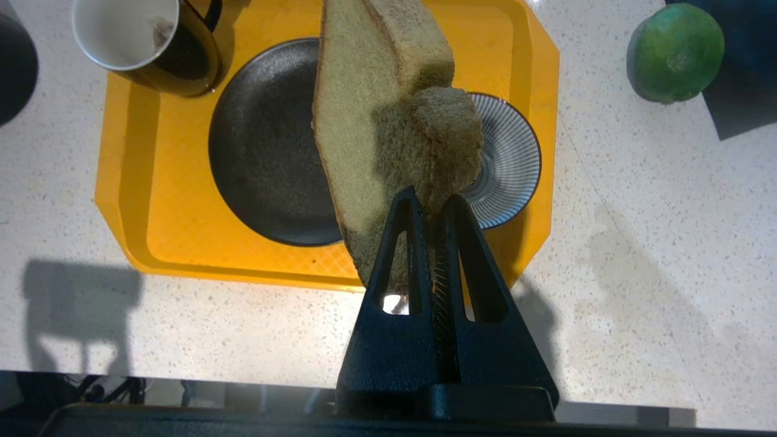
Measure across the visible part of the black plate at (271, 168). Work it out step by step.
Physical size ≈ 18.4 cm
Edges: (258, 55), (280, 241)
Apparent size = √((280 − 258)² + (241 − 55)²) = 187 px
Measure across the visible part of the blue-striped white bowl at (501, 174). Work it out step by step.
Physical size ≈ 10.3 cm
Edges: (496, 226), (508, 103)
Apparent size = √((508 − 496)² + (226 − 103)²) = 124 px
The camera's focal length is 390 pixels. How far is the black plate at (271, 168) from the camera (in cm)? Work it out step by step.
Depth = focal length × physical size ÷ apparent size = 390 × 18.4 ÷ 187 = 38.4 cm
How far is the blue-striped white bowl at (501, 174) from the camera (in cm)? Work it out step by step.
Depth = focal length × physical size ÷ apparent size = 390 × 10.3 ÷ 124 = 32.4 cm
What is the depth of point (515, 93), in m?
0.381
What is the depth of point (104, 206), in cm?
37.7
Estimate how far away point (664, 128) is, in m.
0.382
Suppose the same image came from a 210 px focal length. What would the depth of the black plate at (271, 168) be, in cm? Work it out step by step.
Depth = focal length × physical size ÷ apparent size = 210 × 18.4 ÷ 187 = 20.7 cm
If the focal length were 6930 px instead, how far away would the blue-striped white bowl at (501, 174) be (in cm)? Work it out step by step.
Depth = focal length × physical size ÷ apparent size = 6930 × 10.3 ÷ 124 = 575.6 cm
